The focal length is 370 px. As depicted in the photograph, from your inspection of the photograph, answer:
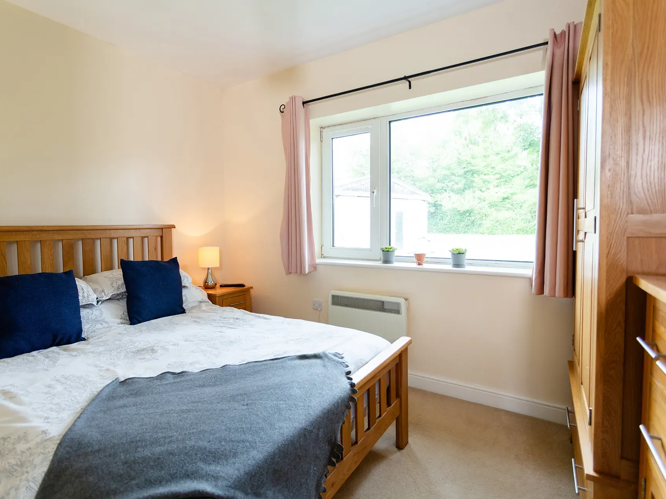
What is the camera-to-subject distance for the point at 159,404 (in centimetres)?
122

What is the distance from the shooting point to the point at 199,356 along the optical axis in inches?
67.9

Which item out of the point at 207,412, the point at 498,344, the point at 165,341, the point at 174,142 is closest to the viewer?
the point at 207,412

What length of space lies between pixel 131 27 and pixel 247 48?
801mm

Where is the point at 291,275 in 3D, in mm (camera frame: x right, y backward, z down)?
(-377, -3350, 237)

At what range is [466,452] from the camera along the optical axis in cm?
199

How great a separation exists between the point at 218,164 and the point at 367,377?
9.20 ft

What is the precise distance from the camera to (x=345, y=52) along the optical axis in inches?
116

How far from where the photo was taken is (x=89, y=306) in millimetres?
2205

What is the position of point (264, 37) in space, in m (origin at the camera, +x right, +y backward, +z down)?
(-0.50, -2.70, -1.54)

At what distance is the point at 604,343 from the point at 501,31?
6.75 ft

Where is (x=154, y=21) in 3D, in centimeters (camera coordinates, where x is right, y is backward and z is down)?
(-120, -246, -153)

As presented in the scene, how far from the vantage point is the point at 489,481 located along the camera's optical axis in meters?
1.76

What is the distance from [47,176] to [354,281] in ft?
7.51

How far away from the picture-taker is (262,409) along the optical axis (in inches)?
46.1

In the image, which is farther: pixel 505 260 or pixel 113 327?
pixel 505 260

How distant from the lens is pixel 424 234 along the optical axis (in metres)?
2.98

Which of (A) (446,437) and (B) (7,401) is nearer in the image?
(B) (7,401)

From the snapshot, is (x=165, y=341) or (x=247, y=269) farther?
(x=247, y=269)

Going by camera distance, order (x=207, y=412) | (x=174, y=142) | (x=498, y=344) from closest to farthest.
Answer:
(x=207, y=412)
(x=498, y=344)
(x=174, y=142)

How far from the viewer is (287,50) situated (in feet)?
9.54

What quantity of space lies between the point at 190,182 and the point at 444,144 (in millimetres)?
2227

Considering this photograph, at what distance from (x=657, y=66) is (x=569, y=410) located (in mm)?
1922
